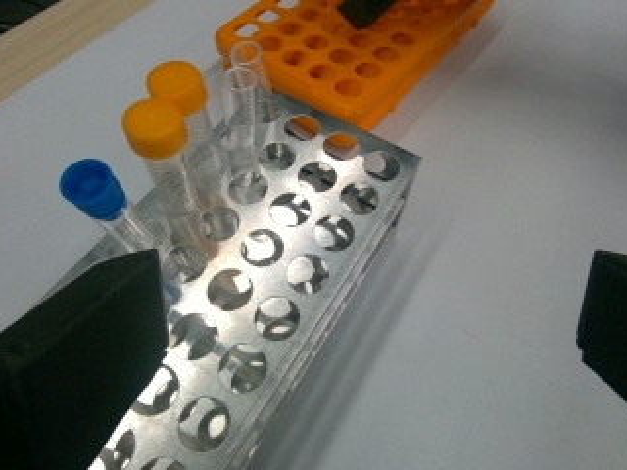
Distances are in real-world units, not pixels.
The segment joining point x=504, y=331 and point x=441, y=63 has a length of 236 millimetres.
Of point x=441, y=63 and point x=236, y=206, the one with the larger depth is point x=441, y=63.
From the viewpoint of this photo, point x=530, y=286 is 263 millimetres away.
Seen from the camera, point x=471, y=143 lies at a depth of 319 millimetres.
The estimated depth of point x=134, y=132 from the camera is 151 millimetres.
